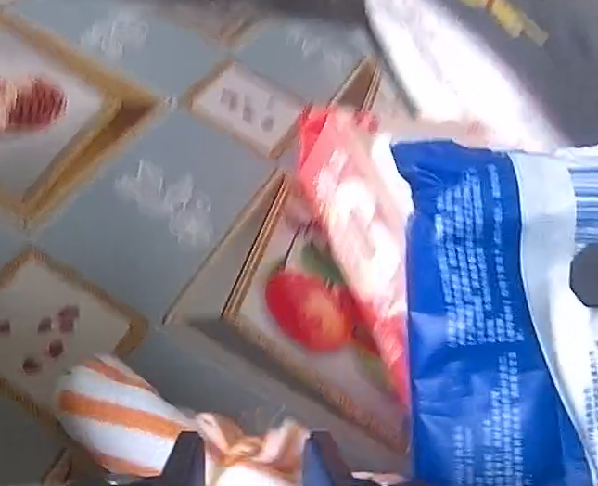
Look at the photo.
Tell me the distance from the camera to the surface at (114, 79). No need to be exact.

I'd say 399 millimetres.

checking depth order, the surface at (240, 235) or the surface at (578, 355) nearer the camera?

The surface at (578, 355) is nearer the lens.

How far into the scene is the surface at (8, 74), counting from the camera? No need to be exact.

Maybe 368 millimetres.

